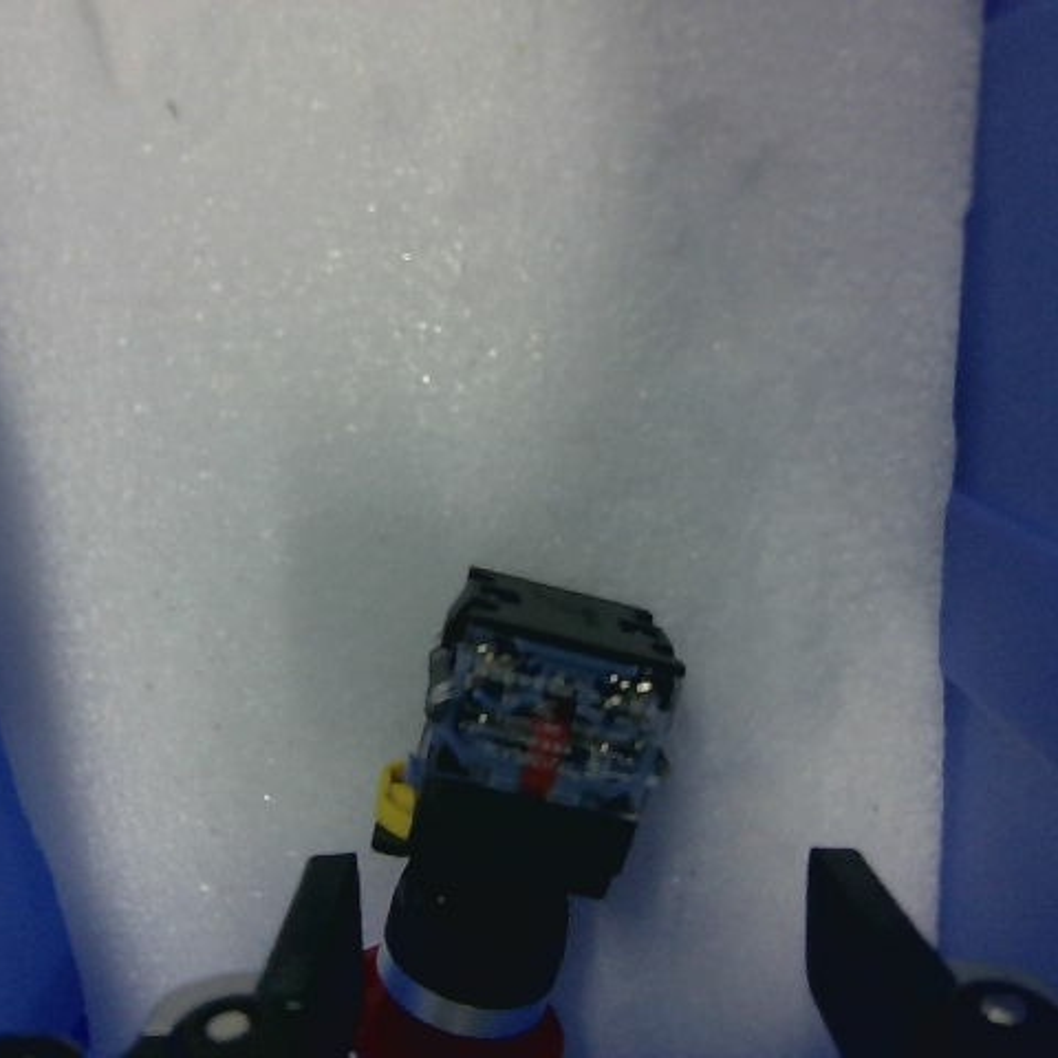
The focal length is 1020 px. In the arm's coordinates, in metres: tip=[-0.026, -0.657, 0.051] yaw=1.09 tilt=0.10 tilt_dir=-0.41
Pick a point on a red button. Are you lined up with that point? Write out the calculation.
Red button: pixel (538, 774)
Going straight down, the gripper lands at: (578, 899)
Error right in the picture ≈ -0.005 m
Error up in the picture ≈ 0.023 m
Picture right, in the arm's axes = (cos(yaw), sin(yaw)) = (cos(1.09), sin(1.09)) = (0.462, 0.887)
Picture up, in the arm's axes = (-sin(yaw), cos(yaw)) = (-0.887, 0.462)
Move = error right × picture right + error up × picture up = -0.005 × (0.462, 0.887) + 0.023 × (-0.887, 0.462) = (-0.023, 0.006) m
Target = tip + move = (-0.026, -0.657) + (-0.023, 0.006) = (-0.049, -0.651) m
Length of the move = √((-0.023)² + 0.006²) = 0.024 m
Lined up (within 0.02 m)? 0.024 ≥ 0.02, so no
